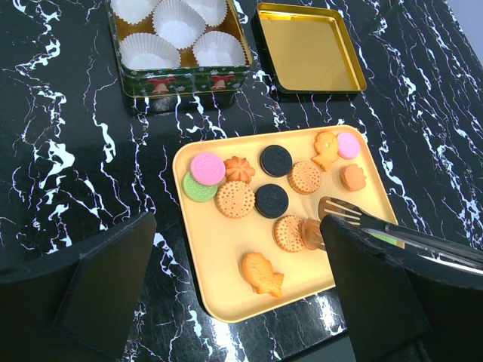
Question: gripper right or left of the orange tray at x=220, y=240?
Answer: right

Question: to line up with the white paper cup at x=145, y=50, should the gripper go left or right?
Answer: left

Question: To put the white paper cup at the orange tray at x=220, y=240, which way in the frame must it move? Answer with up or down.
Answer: down

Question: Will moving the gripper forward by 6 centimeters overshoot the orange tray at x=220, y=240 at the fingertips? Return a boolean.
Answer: false

